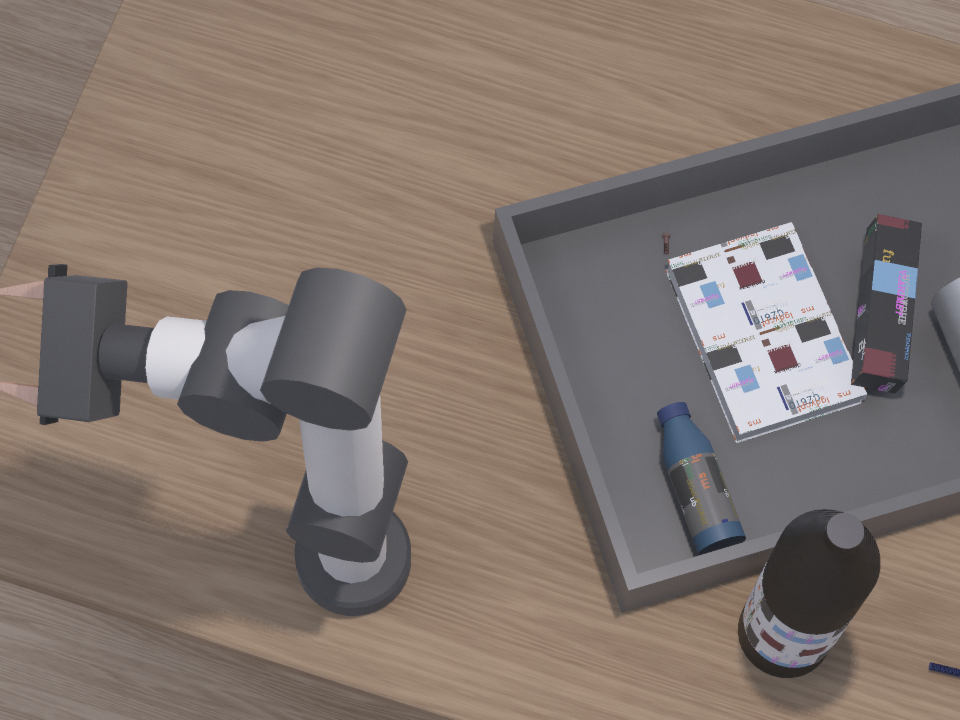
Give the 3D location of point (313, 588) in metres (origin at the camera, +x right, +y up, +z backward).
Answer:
(-0.153, -0.210, -1.987)

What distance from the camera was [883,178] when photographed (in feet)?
7.209

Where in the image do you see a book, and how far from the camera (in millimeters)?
(764, 332), 2102 millimeters

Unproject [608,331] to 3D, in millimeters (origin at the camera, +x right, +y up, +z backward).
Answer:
(126, 28, -2126)

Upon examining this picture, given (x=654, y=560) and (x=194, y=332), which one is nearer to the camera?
(x=194, y=332)

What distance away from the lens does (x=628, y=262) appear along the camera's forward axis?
7.068 ft

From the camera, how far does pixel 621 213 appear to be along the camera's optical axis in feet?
7.103

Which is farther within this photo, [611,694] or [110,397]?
[611,694]

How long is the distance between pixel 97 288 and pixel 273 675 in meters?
1.115

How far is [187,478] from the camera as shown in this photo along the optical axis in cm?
206.0

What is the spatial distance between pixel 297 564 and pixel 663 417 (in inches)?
14.71

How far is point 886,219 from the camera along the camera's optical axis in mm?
2104

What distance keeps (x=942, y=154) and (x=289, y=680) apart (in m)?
1.051

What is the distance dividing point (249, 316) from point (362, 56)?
0.665 m

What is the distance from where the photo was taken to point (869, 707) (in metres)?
1.993

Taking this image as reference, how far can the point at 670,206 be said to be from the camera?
2179mm

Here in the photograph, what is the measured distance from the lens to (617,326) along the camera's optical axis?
83.77 inches

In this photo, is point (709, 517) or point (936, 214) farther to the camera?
point (936, 214)
